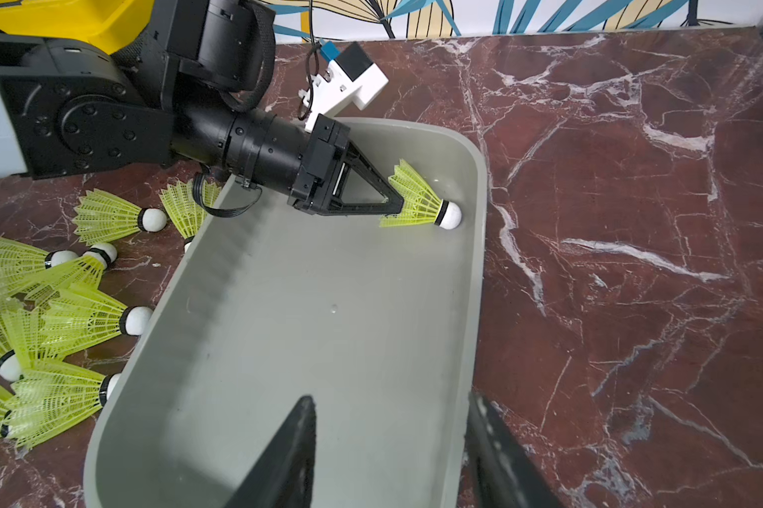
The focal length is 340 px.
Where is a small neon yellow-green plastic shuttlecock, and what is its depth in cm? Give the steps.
Location: (60, 391)
Opposite edges: (41, 360), (75, 424)
Size in the image = sqrt((75 - 41)**2 + (424 - 360)**2) = 72 px
Real size ~ 6.4 cm
Depth = focal length * real size / size in the image = 340 * 6.4 / 72 = 30.2 cm
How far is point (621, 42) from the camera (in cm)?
45.8
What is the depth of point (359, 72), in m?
0.297
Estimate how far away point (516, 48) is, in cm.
48.4
